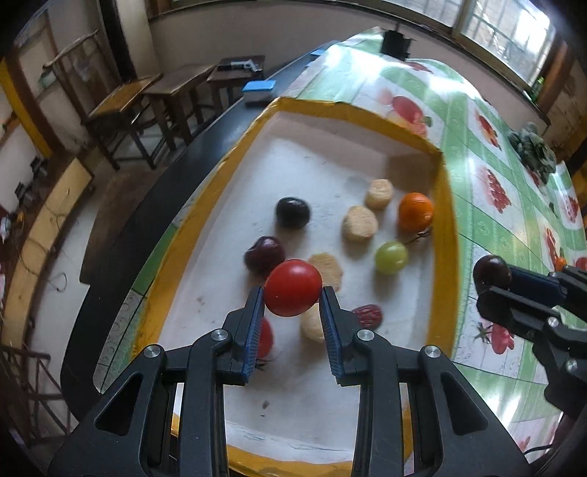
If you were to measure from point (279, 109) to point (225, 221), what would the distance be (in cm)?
13.4

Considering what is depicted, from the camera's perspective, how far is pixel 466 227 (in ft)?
0.67

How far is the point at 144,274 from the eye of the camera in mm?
138

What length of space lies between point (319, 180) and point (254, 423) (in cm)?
20.9

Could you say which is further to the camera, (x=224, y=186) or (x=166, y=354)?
(x=224, y=186)

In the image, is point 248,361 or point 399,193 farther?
point 399,193

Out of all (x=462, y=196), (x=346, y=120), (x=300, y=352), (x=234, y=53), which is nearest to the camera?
(x=300, y=352)

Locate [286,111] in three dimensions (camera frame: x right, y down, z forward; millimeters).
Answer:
(-5, -137, 213)

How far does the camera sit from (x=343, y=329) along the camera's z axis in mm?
83

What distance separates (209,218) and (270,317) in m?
0.09

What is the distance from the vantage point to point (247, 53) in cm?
101.0

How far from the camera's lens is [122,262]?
0.544 feet

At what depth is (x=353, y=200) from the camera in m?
0.20

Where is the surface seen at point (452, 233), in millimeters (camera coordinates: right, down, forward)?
(130, -5, 148)

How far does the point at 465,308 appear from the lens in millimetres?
166

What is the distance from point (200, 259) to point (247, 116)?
18.7 centimetres

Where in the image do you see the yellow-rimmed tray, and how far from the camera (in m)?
(446, 220), 0.160 m

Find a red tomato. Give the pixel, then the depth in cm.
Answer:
(293, 288), 10.9 cm

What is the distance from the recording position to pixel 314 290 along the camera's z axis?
0.11m
